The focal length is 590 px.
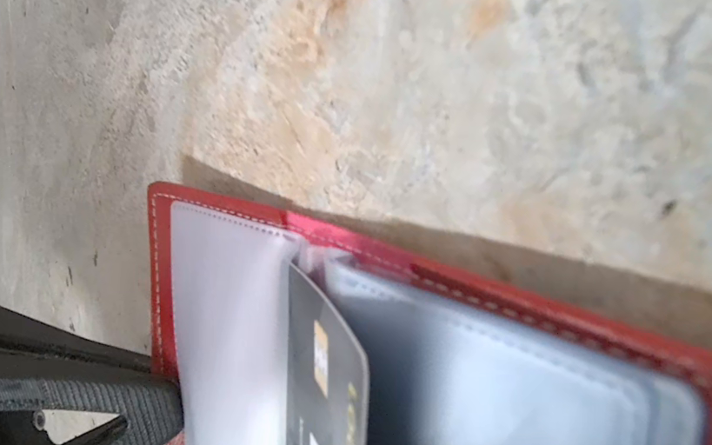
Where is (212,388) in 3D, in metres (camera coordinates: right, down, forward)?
(-0.039, 0.043, 0.158)

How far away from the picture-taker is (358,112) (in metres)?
0.11

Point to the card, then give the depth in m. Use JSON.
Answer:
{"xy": [325, 401], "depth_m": 0.113}

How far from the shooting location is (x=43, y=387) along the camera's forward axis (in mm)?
161

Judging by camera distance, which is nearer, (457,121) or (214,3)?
(457,121)

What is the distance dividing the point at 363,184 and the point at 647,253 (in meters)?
0.05

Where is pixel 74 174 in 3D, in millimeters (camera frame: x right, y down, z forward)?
(-128, -20, 267)

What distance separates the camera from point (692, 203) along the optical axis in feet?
0.22

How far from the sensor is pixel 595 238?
75 mm

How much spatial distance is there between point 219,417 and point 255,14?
9.6 centimetres

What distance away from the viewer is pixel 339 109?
0.11 meters

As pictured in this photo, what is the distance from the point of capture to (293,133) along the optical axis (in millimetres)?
127

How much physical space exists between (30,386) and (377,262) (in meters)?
0.11

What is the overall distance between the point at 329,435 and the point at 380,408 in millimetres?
14

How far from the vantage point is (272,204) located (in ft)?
0.44

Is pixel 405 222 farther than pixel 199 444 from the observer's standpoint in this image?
No

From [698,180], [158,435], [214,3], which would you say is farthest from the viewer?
[158,435]

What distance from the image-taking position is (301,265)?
0.402 feet
